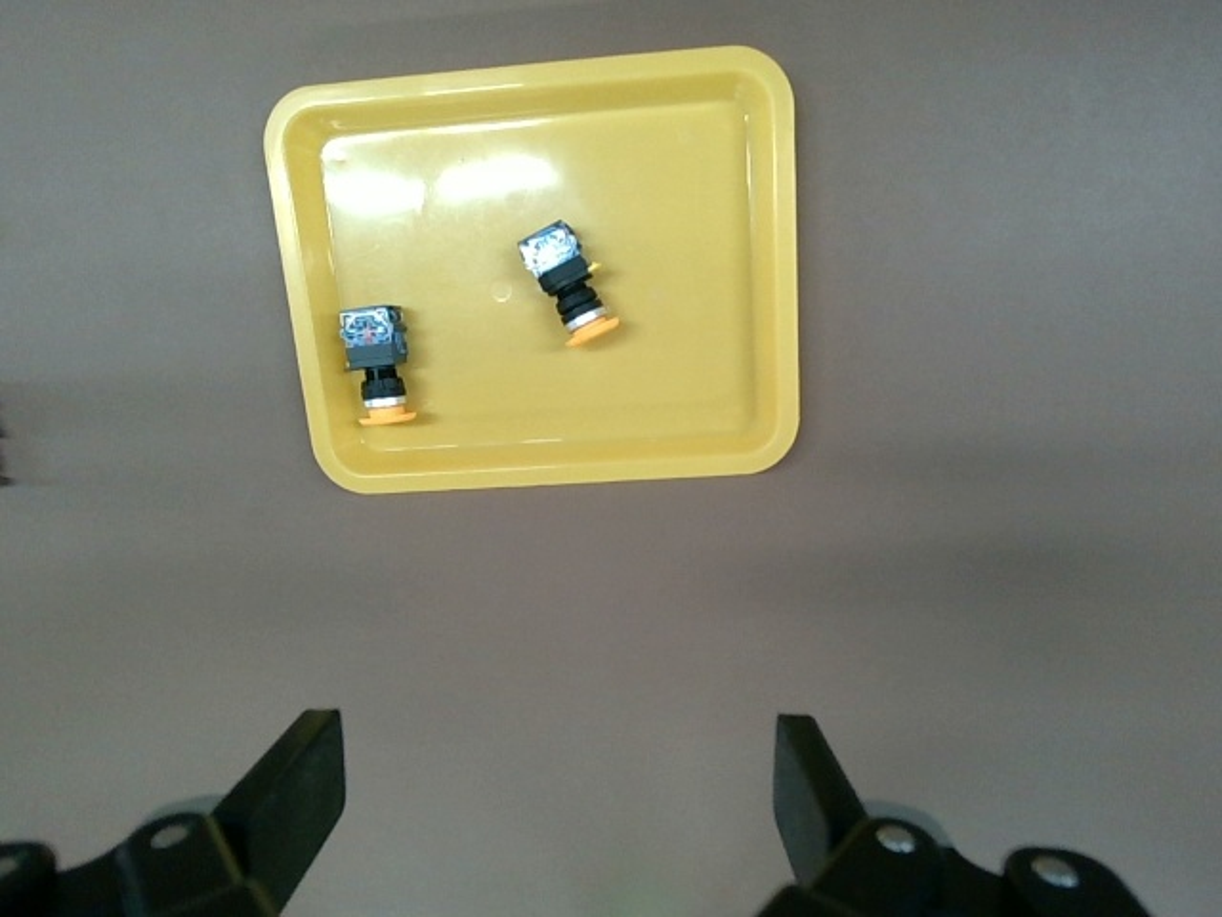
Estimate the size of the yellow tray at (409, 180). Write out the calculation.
Physical span ≈ 33.5 cm
Edges: (286, 289), (795, 256)
Apparent span = √((795 − 286)² + (289 − 256)²) = 510 px
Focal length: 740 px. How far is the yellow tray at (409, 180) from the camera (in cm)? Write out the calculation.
Depth = focal length × physical span ÷ apparent span = 740 × 33.5 ÷ 510 = 48.6 cm
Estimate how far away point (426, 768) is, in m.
0.592
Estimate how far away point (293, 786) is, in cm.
12.6
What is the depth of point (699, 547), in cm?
53.5
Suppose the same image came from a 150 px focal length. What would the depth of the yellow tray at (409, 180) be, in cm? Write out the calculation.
Depth = focal length × physical span ÷ apparent span = 150 × 33.5 ÷ 510 = 9.9 cm
